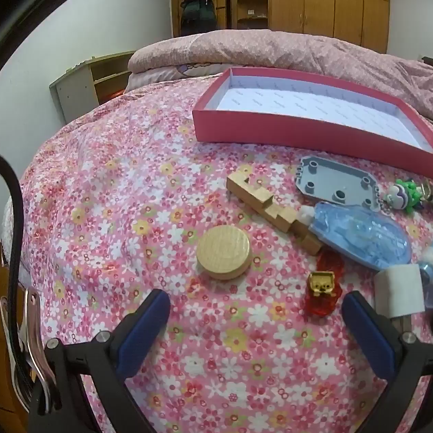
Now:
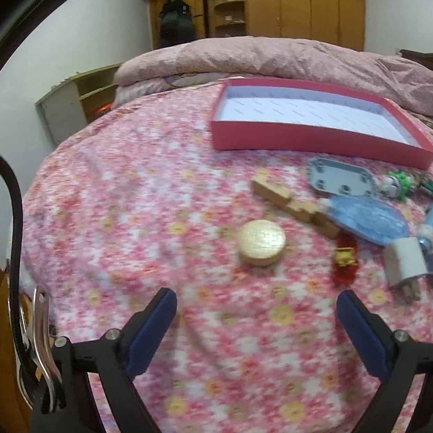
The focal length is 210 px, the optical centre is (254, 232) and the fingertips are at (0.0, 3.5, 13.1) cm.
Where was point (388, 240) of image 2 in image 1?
[383, 264]
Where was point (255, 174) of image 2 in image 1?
[235, 171]
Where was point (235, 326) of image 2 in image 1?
[182, 343]
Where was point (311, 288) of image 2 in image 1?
[275, 314]
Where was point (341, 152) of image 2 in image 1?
[343, 152]
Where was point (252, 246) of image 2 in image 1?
[213, 256]
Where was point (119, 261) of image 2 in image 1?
[83, 256]
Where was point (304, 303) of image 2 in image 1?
[263, 331]
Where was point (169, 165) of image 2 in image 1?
[150, 157]
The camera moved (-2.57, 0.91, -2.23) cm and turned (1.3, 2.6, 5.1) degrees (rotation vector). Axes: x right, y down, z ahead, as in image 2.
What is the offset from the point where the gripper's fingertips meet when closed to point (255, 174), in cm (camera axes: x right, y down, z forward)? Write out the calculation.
Match in image 1: (235, 171)
Lens distortion: small
Without the rotation = (235, 171) rotated by (-1.3, -2.6, -5.1) degrees = (220, 178)
Parallax in x = 220 - 255 = -35 px
Pixels from centre = 220 - 254 = -34 px
Depth = (focal length × move right - pixels from centre × move ahead) / parallax = (210 × (-2.57) - (-34) × (-2.23)) / (-35) = (-539.7 - 75.82) / (-35) = -615.52 / (-35) = 17.6 cm
Right of the camera = (x - centre x) × depth / focal length = (255 - 254) × 17.6 / 210 = 0.1 cm
Down from the camera = (y - centre y) × depth / focal length = (174 - 232) × 17.6 / 210 = -4.9 cm
From the fingertips = (right, down, depth) - fingertips = (0.1, -4.9, 17.6) - (0.0, 3.5, 13.1) = (0.1, -8.4, 4.5) cm
Between the fingers? no
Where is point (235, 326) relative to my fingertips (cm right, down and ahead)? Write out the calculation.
Match in image 1: (182, 343)
Lens distortion: too large to triangulate
Depth ≈ 11.5 cm
Right of the camera ≈ -1.2 cm
Down from the camera ≈ 5.6 cm
From the fingertips = (right, down, depth) - fingertips = (-1.2, 5.6, 11.5) - (0.0, 3.5, 13.1) = (-1.2, 2.1, -1.6) cm
Between the fingers? maybe
